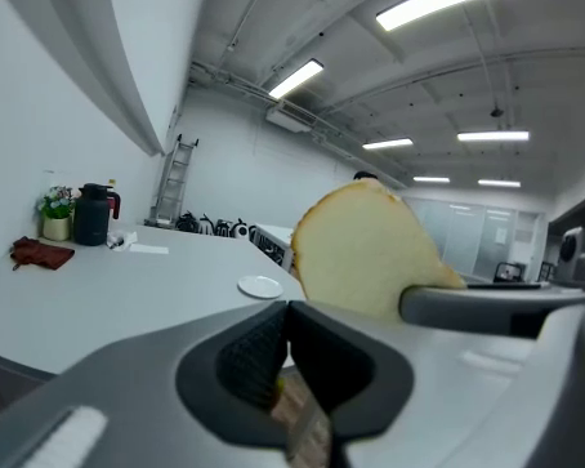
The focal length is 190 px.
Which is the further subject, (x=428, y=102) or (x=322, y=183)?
(x=322, y=183)

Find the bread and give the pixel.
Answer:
(362, 257)

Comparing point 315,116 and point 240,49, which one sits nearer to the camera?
point 240,49

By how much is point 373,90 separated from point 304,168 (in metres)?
2.312

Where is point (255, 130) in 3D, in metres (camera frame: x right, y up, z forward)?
(-0.766, 2.162, 3.678)

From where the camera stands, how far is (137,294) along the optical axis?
394 millimetres

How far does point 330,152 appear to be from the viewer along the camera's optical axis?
492.3 centimetres

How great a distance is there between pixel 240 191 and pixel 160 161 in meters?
1.618

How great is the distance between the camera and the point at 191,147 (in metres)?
3.008

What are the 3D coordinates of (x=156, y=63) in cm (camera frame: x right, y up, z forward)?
(-83.8, 102.4, 75.8)

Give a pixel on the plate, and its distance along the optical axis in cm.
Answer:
[259, 286], 64.3 cm

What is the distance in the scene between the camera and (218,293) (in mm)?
544

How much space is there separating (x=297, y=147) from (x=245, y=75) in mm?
2016

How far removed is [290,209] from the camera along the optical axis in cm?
455.2

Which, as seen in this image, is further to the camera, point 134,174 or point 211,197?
point 211,197

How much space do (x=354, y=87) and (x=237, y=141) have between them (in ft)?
8.129

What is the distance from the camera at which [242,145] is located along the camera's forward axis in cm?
360.7

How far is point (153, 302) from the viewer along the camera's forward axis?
396 mm

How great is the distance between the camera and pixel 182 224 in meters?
2.820
